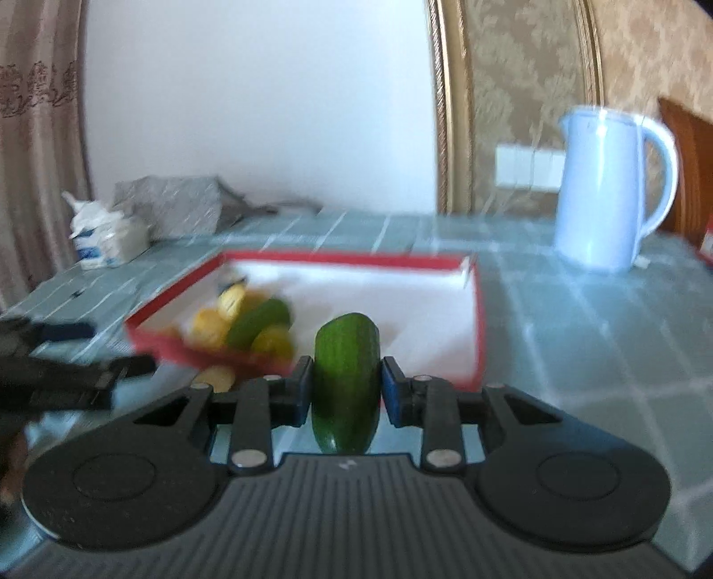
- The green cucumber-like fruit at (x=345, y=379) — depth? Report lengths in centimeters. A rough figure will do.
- 12 centimeters
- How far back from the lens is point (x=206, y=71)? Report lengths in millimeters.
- 744 millimeters
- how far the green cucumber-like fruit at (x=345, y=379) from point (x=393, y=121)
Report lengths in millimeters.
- 745 millimeters
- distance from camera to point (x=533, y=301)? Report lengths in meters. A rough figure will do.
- 0.32 meters
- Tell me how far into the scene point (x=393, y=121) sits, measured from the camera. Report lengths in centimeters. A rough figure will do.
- 73 centimeters
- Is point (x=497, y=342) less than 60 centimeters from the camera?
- yes
